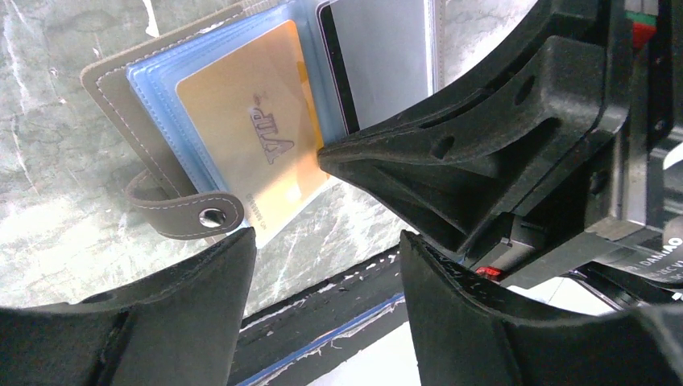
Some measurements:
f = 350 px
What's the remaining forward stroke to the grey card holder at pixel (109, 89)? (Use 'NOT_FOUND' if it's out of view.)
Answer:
0.7 inches.
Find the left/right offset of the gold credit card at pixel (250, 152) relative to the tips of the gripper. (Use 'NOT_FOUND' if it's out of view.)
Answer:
Left 1.2 inches.
